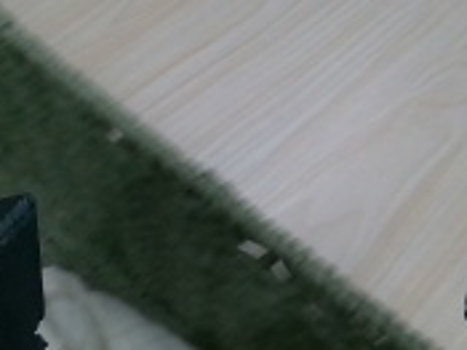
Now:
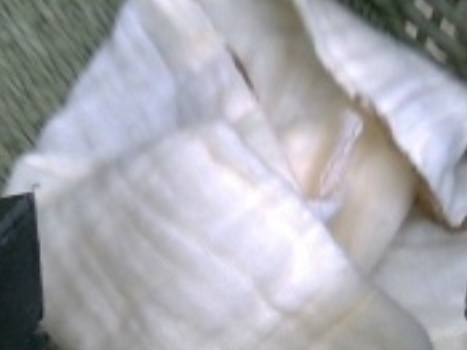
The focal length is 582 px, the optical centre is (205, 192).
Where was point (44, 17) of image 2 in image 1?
out of view
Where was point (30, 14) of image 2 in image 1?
out of view
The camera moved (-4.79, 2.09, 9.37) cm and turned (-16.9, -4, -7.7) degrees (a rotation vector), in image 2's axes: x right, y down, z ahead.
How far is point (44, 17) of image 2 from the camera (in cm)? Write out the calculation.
Match in image 1: out of view, so can't triangulate
Depth by eye ≈ 17.4 cm
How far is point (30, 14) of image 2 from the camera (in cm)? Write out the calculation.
Match in image 1: out of view, so can't triangulate
Depth by eye ≈ 17.4 cm
